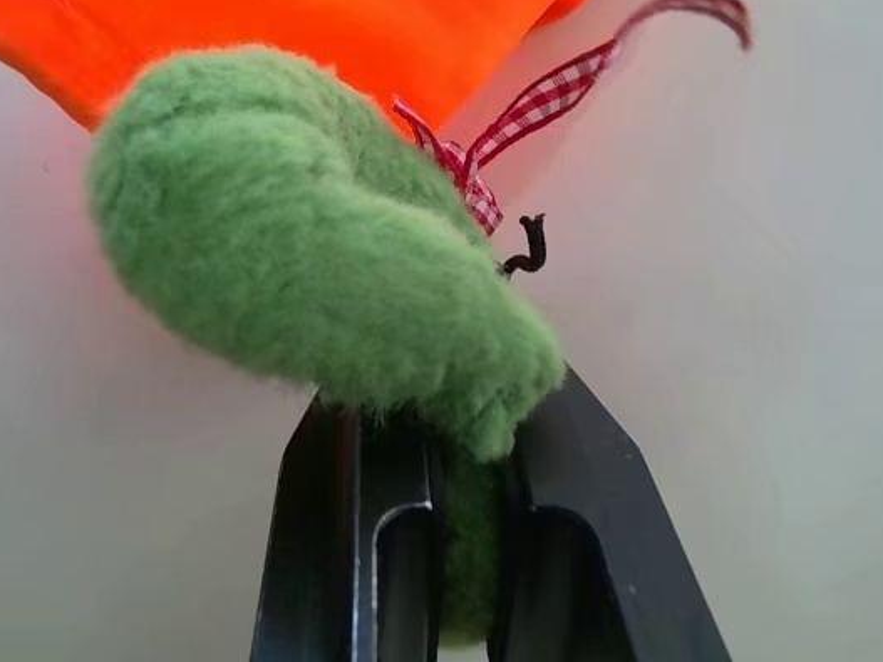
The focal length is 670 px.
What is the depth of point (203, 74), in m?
0.063
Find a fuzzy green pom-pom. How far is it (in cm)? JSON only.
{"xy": [319, 267], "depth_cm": 5.6}
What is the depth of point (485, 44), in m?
0.145
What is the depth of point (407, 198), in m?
0.089
